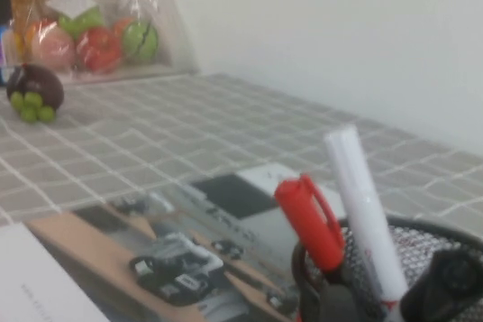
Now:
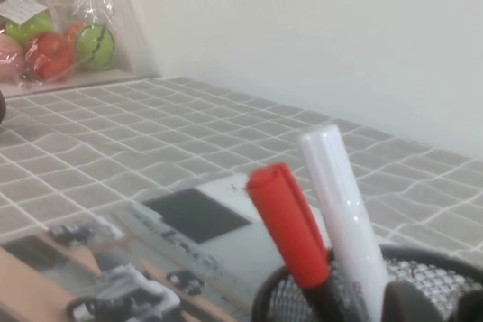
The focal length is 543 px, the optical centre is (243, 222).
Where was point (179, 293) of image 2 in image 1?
[222, 258]
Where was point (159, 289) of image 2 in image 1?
[206, 254]
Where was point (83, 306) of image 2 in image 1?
[143, 262]
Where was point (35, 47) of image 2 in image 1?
[86, 40]
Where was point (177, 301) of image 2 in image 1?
[220, 264]
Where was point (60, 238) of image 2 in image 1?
[121, 209]
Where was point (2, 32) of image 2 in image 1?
[55, 24]
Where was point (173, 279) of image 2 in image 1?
[217, 246]
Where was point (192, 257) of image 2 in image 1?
[233, 230]
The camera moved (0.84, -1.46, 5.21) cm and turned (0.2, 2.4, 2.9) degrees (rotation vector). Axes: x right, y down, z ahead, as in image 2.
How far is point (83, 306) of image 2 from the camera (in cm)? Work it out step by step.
In image 1: (143, 262)
Lens distortion: small
With the camera's turn undone = (143, 262) rotated by (-0.2, -2.4, -2.9) degrees = (121, 270)
Disparity in x = 121 - 83 = 38 px
Pixels from centre = 121 - 243 = -122 px
Depth = (focal length × move right - pixels from centre × move ahead) / disparity = (543 × 0.84 - (-122) × 5.21) / 38 = (456.12 - (-635.62)) / 38 = 1091.74 / 38 = 28.7 cm
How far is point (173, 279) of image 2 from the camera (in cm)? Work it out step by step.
In image 1: (217, 246)
Lens distortion: small
With the camera's turn undone = (217, 246) rotated by (-0.2, -2.4, -2.9) degrees = (195, 250)
Disparity in y = 250 - 279 = -29 px
Pixels from centre = 250 - 222 = 28 px
Depth = (focal length × move down - pixels from centre × move ahead) / disparity = (543 × (-1.46) - 28 × 5.21) / (-29) = (-792.78 - 145.88) / (-29) = -938.66 / (-29) = 32.4 cm
